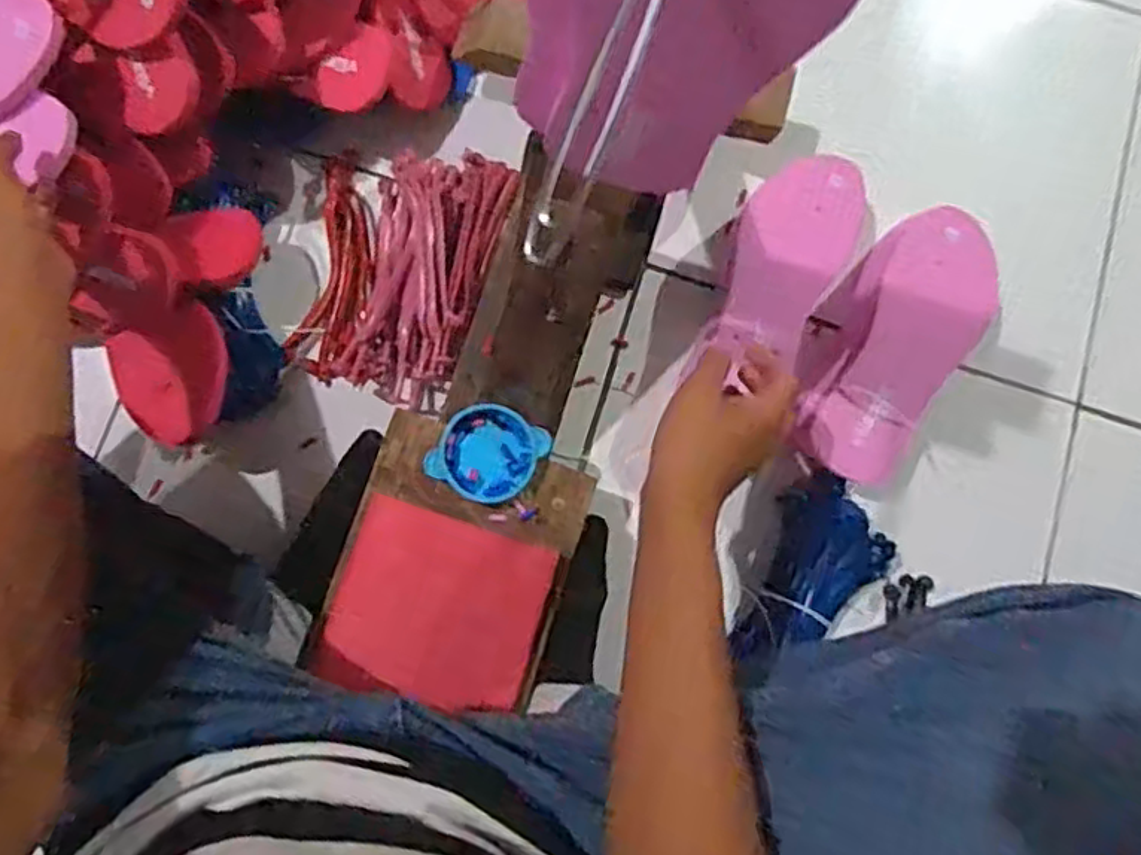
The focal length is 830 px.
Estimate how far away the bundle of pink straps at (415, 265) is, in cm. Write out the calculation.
Edge pixels: (476, 153), (390, 403)
Physical size ≈ 23.5 cm
Size in the image = sqrt((476 - 390)^2 + (403 - 153)^2) = 264 px
Depth = focal length * physical size / size in the image = 830 * 23.5 / 264 = 73.9 cm
